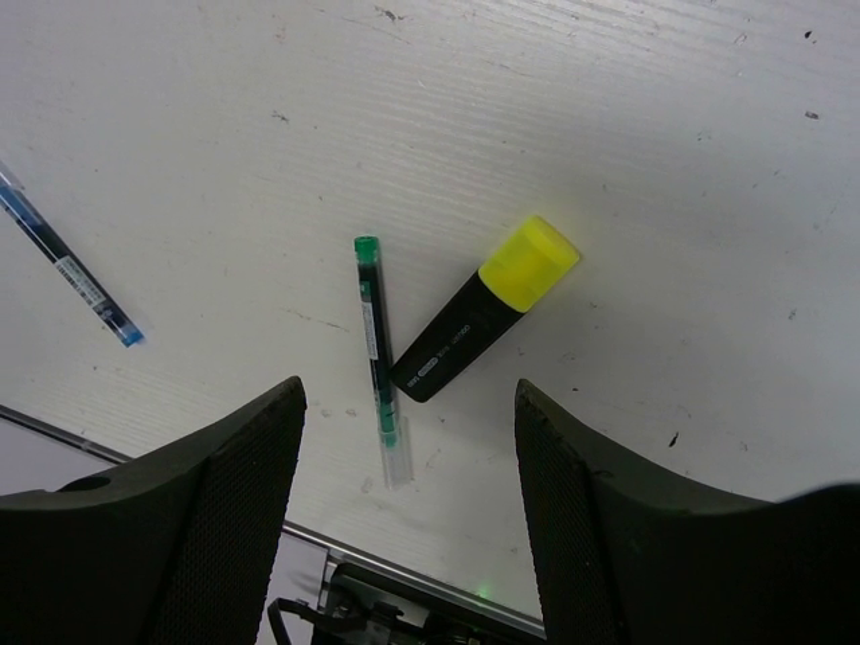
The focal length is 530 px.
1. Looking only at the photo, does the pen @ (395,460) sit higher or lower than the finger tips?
Lower
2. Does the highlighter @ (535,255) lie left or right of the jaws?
Right
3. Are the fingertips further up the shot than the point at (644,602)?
Yes
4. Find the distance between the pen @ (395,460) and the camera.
28.7 cm
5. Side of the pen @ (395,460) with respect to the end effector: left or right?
Left
